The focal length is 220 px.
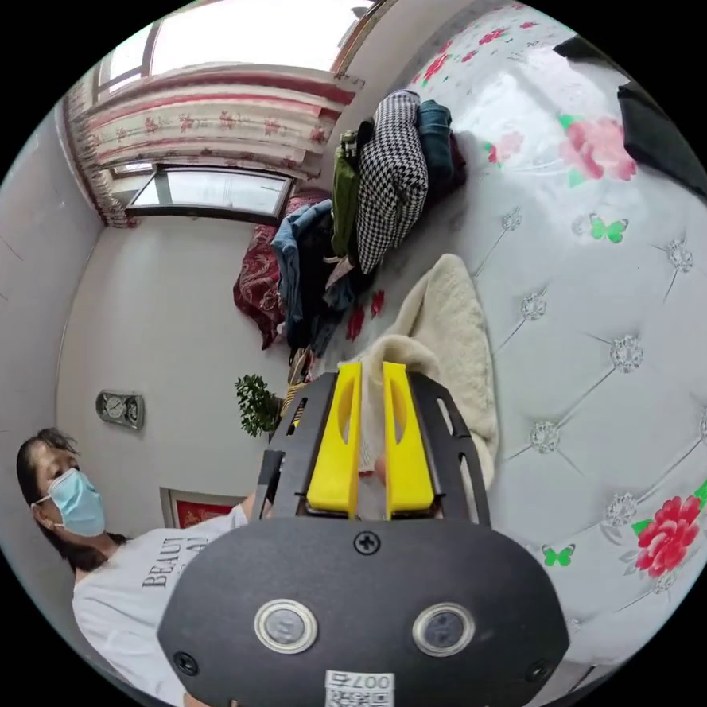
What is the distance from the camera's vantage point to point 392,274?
1.873 ft

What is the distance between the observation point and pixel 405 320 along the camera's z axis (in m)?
0.37

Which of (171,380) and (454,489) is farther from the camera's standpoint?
(171,380)

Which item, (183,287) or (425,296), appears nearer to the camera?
(425,296)

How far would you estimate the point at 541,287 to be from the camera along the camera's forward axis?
7.96 inches

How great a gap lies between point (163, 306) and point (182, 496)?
5.800ft

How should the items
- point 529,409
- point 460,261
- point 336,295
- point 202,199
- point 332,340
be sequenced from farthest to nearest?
point 202,199, point 332,340, point 336,295, point 460,261, point 529,409

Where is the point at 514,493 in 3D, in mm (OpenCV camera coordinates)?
(181, 153, 178)

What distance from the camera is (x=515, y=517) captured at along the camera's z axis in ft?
0.54

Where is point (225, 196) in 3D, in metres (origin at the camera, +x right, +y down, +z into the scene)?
(-1.114, -1.387, 1.498)

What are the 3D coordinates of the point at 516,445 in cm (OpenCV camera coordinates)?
(18.4, 10.1, 19.7)

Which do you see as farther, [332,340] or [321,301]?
[332,340]

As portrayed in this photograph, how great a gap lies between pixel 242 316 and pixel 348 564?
2075 millimetres

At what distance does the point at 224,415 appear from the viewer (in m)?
1.68

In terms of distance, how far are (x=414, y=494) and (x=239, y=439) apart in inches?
80.42

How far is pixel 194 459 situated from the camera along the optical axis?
1516 millimetres

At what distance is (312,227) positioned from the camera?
616mm

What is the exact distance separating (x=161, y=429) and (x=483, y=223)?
233.0cm

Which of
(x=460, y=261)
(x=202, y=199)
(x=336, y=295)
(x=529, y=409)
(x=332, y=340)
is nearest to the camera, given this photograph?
(x=529, y=409)

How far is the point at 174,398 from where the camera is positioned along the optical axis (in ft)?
4.99

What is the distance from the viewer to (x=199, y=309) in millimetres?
1672

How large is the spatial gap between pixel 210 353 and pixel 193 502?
146.3cm

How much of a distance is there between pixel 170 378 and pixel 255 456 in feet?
3.30
